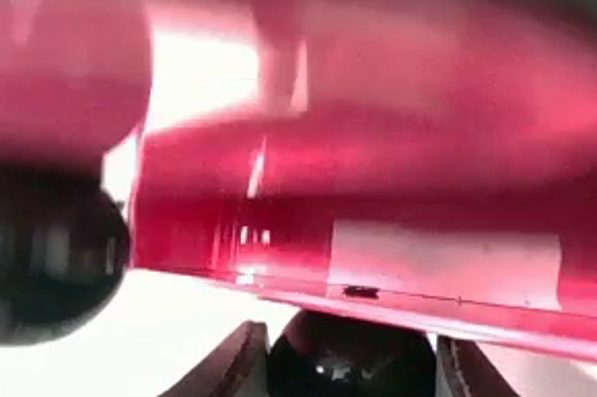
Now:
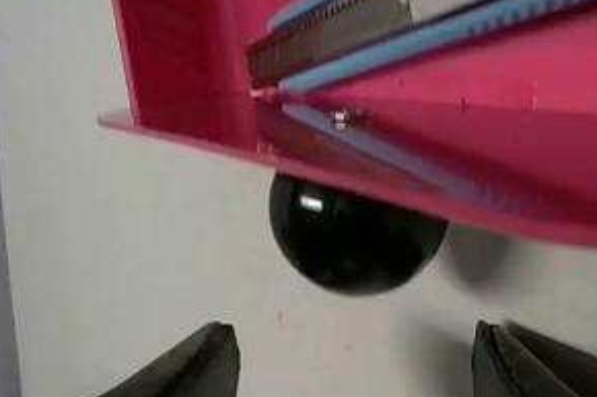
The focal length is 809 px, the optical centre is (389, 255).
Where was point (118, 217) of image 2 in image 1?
out of view
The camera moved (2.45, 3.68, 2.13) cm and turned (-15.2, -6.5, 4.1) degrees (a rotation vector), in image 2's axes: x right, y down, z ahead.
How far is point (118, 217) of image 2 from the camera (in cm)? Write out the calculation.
In image 1: out of view, so can't triangulate
Depth by eye ≈ 37.3 cm
